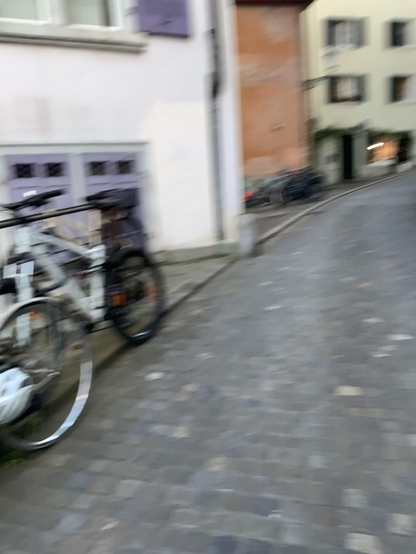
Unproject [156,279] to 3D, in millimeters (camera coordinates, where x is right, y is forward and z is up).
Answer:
(-403, 3643, -65)

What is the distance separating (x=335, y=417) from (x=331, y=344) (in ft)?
3.26

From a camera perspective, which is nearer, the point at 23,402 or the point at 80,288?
the point at 23,402

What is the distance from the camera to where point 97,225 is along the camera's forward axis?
315cm

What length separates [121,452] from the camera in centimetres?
214

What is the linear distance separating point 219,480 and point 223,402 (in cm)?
65

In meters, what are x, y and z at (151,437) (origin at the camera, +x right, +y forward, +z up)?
(-0.27, 2.25, -0.81)

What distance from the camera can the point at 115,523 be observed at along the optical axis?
5.58ft

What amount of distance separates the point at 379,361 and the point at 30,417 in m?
2.10

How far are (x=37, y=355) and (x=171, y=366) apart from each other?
1.06m

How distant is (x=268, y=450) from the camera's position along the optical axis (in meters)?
2.10

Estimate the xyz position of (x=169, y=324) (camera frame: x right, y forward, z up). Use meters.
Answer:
(-0.32, 3.85, -0.45)

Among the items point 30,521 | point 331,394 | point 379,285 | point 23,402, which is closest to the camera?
point 30,521

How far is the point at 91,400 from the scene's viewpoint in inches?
103

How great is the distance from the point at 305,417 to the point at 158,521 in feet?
3.12

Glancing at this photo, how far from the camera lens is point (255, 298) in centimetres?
444

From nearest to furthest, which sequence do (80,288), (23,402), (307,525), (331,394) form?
(307,525) → (23,402) → (331,394) → (80,288)

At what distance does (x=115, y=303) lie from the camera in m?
3.04

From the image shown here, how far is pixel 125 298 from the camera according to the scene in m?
3.18

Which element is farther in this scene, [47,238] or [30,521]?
[47,238]

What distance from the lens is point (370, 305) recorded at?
4.02m

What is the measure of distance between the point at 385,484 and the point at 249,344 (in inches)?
63.3

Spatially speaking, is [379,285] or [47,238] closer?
[47,238]
